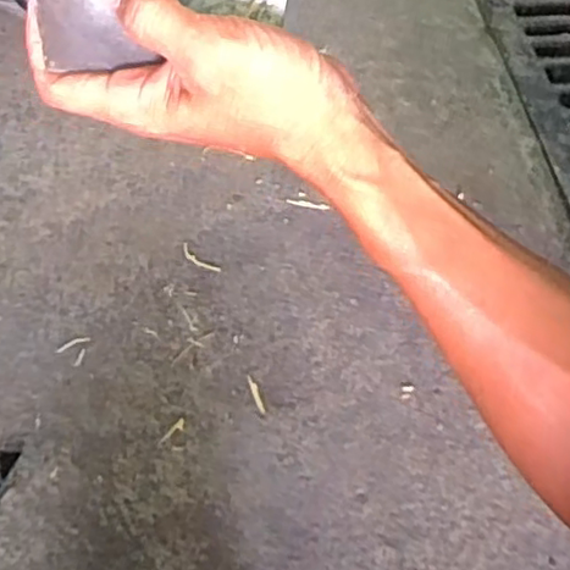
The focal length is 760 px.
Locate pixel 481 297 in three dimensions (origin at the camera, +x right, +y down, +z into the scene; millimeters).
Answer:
(82, 4, 326)

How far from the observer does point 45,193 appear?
0.791m

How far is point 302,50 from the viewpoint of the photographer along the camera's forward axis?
0.296 metres

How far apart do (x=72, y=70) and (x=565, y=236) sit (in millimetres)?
635

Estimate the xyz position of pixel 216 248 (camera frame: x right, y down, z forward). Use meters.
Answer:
(-0.069, -0.039, 0.752)

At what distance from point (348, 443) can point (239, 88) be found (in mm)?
413

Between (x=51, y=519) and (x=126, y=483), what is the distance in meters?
0.058

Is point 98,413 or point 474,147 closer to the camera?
point 98,413

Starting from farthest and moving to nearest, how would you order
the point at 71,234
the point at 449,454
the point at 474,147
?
the point at 474,147, the point at 71,234, the point at 449,454

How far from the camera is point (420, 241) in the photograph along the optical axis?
32.3 centimetres

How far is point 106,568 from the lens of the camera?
0.581m

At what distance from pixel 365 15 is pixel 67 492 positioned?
2.297 ft

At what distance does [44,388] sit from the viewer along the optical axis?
2.151ft

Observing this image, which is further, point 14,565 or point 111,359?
point 111,359

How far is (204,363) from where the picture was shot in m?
0.671

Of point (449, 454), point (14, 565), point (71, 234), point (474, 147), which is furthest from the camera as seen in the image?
point (474, 147)

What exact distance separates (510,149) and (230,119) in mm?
650

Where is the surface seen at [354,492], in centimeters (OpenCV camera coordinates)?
(5.3, 15.6, 62.1)

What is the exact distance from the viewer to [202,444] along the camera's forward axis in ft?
2.082

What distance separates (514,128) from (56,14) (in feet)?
2.313

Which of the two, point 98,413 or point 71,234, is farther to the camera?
point 71,234

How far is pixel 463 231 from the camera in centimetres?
33.0

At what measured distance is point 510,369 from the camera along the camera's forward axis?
329 mm
